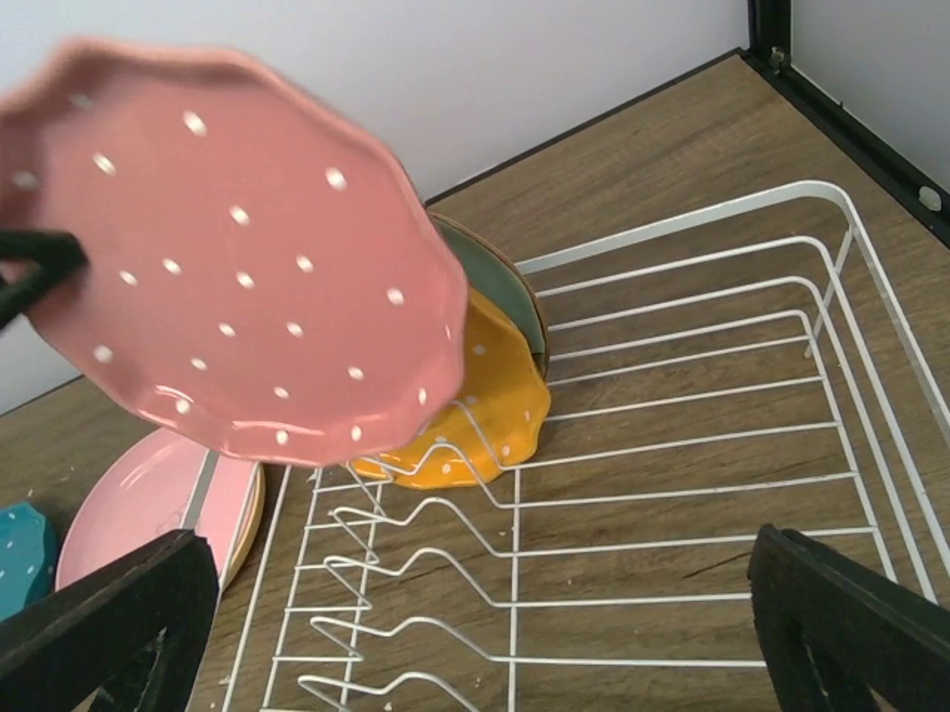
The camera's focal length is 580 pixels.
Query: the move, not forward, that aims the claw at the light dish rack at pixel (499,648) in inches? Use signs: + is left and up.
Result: (-0.5, -9.4)
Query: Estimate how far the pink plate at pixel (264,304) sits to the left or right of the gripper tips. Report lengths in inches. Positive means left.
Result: 3.7
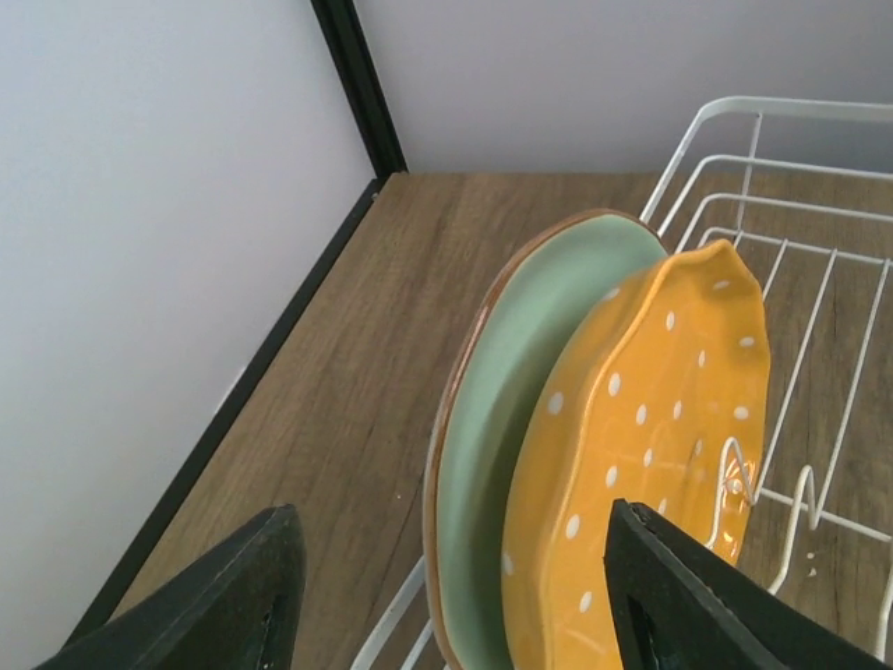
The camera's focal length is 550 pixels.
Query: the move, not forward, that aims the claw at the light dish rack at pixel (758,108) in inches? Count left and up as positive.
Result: (-7.6, 2.4)
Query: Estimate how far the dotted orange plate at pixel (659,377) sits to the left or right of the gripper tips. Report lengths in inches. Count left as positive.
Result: -3.1
